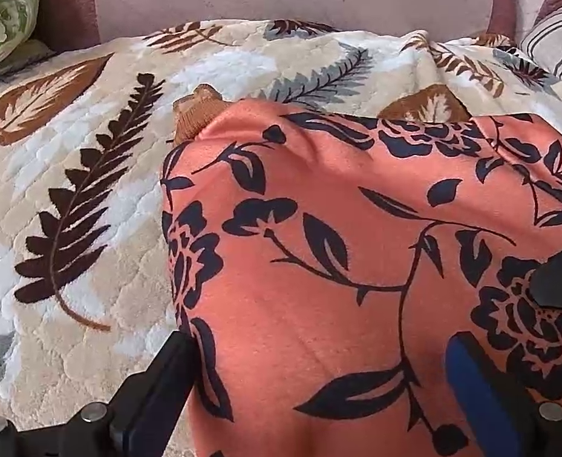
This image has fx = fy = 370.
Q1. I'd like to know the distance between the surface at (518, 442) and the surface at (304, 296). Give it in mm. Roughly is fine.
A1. 75

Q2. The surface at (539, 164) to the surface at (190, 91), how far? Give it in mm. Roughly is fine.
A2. 266

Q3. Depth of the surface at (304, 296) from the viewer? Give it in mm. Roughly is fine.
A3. 114

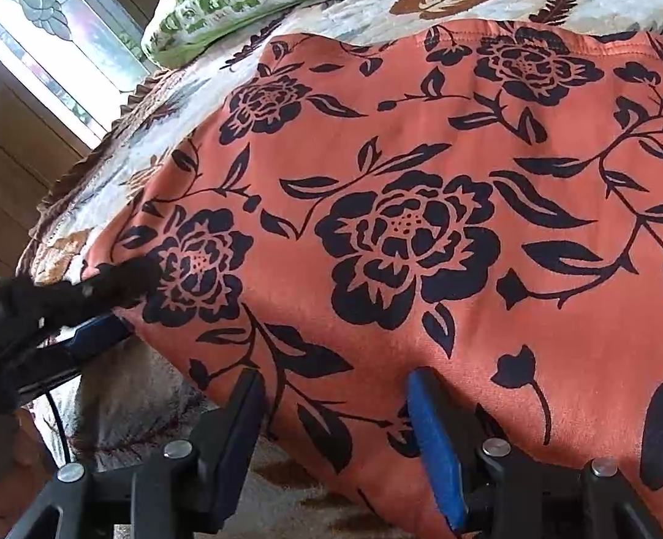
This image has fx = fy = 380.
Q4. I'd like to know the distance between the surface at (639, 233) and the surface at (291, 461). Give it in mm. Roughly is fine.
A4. 154

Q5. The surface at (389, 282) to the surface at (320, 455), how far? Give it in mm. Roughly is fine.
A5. 66

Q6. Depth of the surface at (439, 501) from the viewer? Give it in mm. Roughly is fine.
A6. 74

